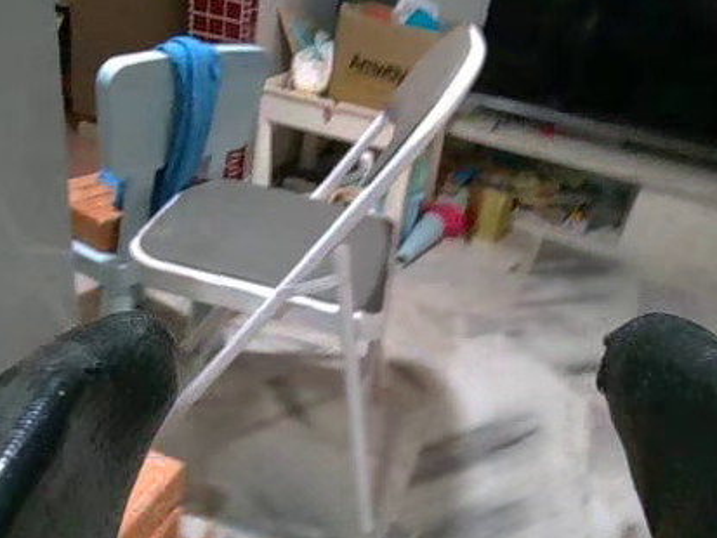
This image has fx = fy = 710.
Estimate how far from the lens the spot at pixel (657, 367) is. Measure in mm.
89 mm

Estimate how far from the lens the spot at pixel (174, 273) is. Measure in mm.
988 mm

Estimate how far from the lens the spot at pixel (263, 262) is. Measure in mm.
1043 mm

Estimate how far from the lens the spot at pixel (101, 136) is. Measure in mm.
1069 mm

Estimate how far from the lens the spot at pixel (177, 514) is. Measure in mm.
959 mm

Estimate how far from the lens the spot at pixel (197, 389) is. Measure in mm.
1026 mm

